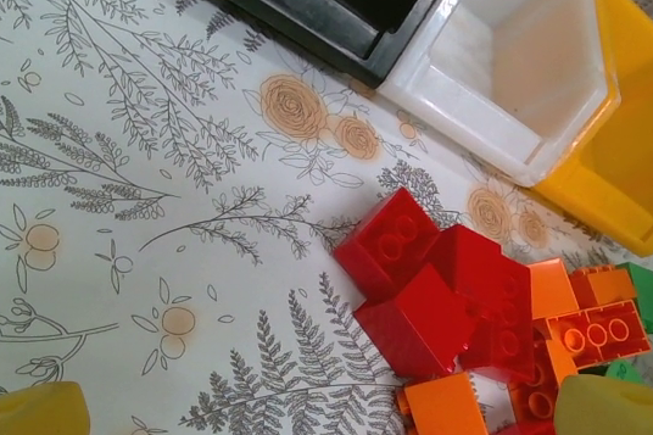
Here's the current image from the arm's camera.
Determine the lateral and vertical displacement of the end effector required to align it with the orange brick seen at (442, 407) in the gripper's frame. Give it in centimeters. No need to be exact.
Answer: 6 cm to the right, 9 cm down
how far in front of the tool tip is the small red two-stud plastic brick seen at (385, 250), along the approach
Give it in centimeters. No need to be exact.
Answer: 13 cm
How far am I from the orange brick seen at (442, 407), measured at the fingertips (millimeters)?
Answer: 135 mm
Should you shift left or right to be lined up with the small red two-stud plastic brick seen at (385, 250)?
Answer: Right
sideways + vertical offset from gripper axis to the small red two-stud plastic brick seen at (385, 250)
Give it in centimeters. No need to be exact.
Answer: 3 cm to the right, 4 cm down
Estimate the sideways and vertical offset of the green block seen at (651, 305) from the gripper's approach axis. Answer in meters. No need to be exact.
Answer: 0.22 m to the right, 0.11 m down
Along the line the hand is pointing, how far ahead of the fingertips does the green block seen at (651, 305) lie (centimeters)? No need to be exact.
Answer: 18 cm
